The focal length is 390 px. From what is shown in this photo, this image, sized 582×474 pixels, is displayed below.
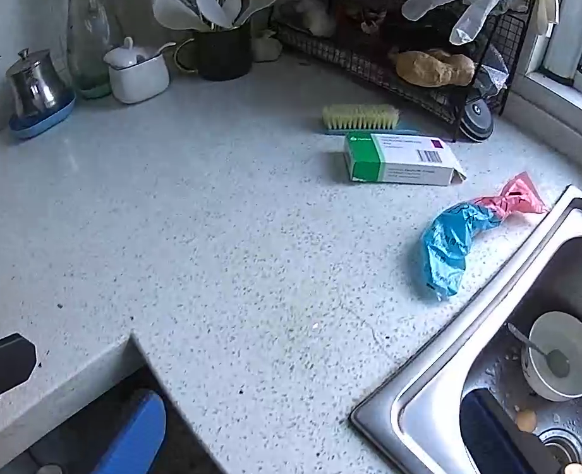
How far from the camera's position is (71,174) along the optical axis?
0.424 meters

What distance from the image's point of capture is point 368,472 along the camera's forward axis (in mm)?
207

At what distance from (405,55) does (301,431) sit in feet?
1.372

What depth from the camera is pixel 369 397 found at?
0.239 meters

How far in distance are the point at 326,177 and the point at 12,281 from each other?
1.127ft

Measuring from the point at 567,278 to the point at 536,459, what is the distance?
1.467 feet

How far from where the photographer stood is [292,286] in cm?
30.6

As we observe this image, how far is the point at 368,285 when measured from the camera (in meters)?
0.305

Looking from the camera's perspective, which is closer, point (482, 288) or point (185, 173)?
point (482, 288)

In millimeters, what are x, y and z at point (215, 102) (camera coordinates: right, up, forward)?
(-107, 190, 515)

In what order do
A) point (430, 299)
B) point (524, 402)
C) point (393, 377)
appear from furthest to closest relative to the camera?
point (524, 402) > point (430, 299) > point (393, 377)

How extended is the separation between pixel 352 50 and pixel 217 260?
38.6 cm

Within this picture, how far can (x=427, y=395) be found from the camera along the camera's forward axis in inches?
9.53

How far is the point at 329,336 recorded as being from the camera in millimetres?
275

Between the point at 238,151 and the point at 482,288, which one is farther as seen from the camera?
the point at 238,151

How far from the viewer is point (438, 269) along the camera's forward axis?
295 millimetres

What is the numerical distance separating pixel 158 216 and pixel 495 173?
14.89 inches

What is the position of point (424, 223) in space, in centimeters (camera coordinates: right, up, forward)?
(12.6, 1.5, 35.2)

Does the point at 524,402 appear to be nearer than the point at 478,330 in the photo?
No

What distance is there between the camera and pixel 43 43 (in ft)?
1.725

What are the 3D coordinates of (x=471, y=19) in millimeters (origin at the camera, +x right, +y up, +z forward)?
(180, 233, 326)

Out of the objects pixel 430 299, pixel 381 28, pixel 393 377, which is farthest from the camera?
pixel 381 28

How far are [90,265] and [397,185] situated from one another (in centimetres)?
31.3
